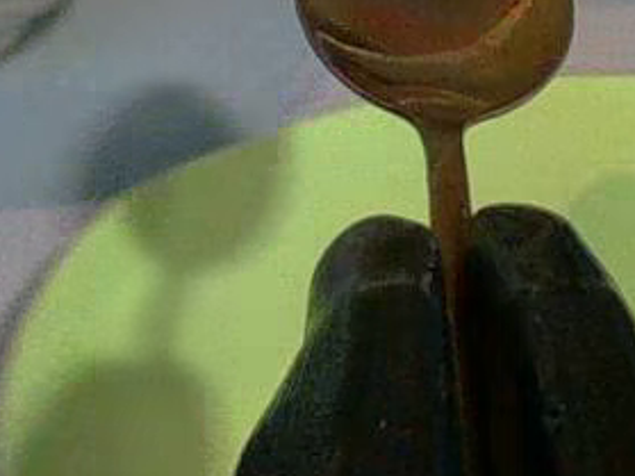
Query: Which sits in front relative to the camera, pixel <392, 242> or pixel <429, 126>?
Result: pixel <392, 242>
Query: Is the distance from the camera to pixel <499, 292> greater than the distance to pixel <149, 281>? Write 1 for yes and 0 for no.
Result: 0
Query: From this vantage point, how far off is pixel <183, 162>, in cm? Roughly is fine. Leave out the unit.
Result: 23
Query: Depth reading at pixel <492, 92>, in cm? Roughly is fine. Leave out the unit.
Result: 12
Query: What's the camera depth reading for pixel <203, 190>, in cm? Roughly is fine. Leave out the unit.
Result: 21
